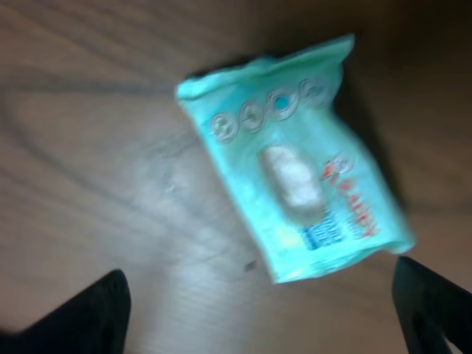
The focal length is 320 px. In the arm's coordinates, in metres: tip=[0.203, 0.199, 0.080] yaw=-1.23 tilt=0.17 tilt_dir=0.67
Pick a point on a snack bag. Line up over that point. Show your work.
Snack bag: pixel (298, 170)
Where the gripper would land: (260, 209)
Offset right in the picture ≈ 0.018 m
Offset up in the picture ≈ 0.020 m
Picture right, in the arm's axes = (cos(yaw), sin(yaw)) = (cos(-1.23), sin(-1.23)) = (0.334, -0.942)
Picture up, in the arm's axes = (-sin(yaw), cos(yaw)) = (0.942, 0.334)
Move = offset right × picture right + offset up × picture up = 0.018 × (0.334, -0.942) + 0.020 × (0.942, 0.334) = (0.025, -0.010) m
New position = tip + move = (0.203, 0.199) + (0.025, -0.010) = (0.228, 0.189) m
Length of the move = √(0.025² + (-0.010)²) = 0.027 m
Already lined up (within 0.02 m)? 0.027 ≥ 0.02, so no
